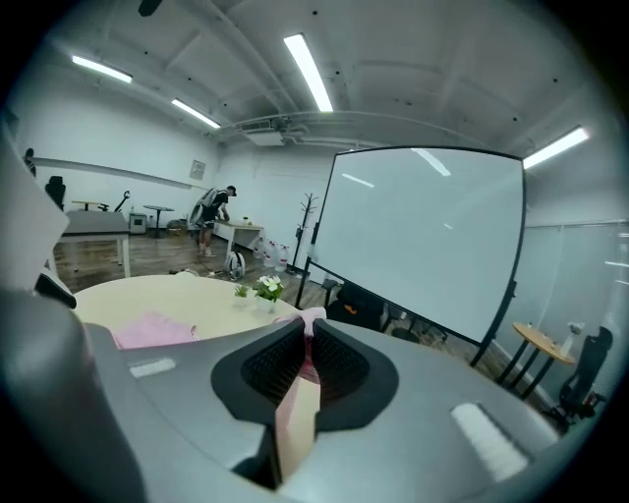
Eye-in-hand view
Where along the depth axis is pixel (207, 256), counting from the camera? roughly 2.70 metres
How far is pixel (226, 270) away from pixel (292, 279)? roughly 1.21 metres
What is the distance between the camera and pixel (269, 257)? roughly 3.20 metres
From the viewpoint of this shot, is pixel (299, 109) under 6.1 metres away? Write 1 for yes and 0 for no. 1
Camera-to-pixel (226, 270) range? roughly 2.21 metres
Find the distance between pixel (362, 127) and the camera. roughly 2.54 metres
What's the range from the camera to pixel (322, 191)? roughly 3.02 metres
Please estimate how far pixel (269, 257) lies from pixel (322, 191). roughly 1.84 metres
